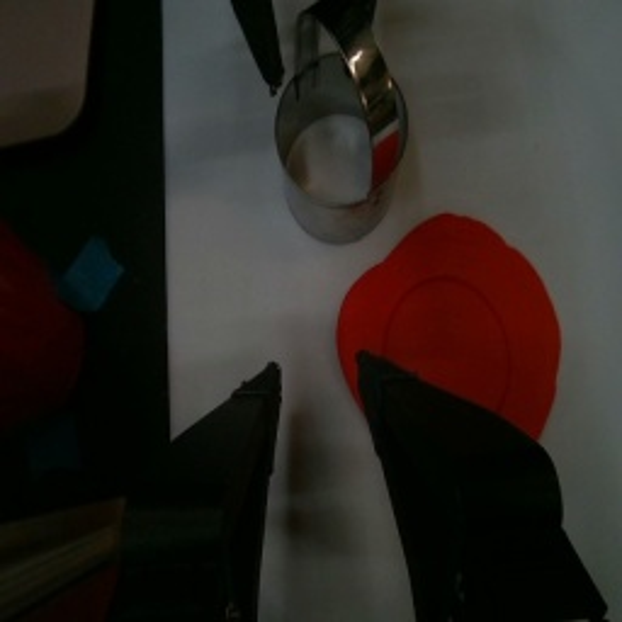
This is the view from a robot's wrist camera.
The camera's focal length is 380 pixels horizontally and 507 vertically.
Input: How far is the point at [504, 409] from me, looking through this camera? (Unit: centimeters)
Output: 16.2 centimeters.
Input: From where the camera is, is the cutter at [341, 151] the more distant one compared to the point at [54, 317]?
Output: Yep.
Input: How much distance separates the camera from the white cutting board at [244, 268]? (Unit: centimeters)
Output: 18.6 centimeters.
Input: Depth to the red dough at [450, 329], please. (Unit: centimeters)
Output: 16.9 centimeters.
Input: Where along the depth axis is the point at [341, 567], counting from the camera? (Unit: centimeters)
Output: 16.0 centimeters.
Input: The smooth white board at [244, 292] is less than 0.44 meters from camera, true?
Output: Yep.
